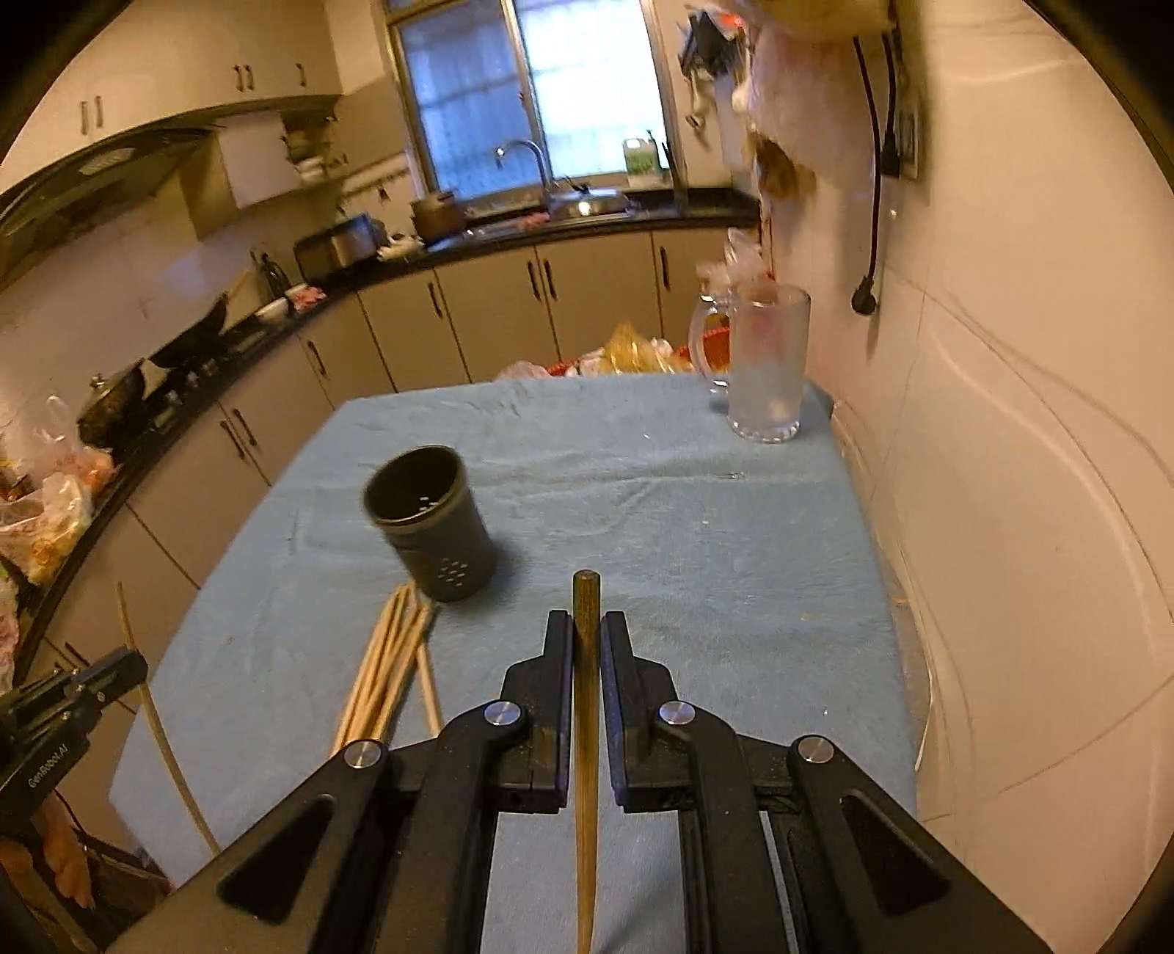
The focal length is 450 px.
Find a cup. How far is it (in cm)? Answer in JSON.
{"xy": [430, 533], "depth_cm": 29.7}
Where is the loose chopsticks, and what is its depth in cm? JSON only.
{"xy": [389, 665], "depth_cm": 30.4}
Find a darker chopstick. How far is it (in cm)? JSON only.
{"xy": [585, 610], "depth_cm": 11.6}
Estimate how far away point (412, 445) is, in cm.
52.9
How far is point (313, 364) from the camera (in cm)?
125.2
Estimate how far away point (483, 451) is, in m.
0.492
